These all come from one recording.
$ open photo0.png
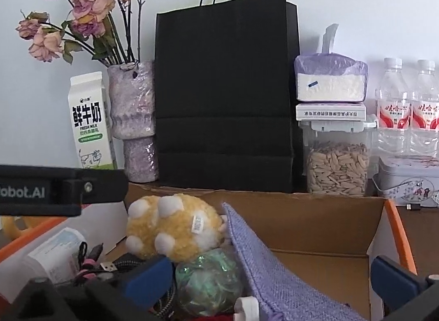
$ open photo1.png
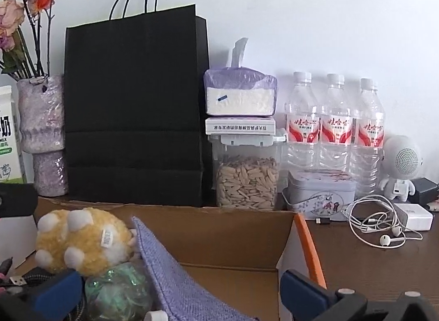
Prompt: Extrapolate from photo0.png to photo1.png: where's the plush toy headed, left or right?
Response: left

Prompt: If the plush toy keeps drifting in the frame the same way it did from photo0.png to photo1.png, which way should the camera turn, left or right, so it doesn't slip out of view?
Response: left

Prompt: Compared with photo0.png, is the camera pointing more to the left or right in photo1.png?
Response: right

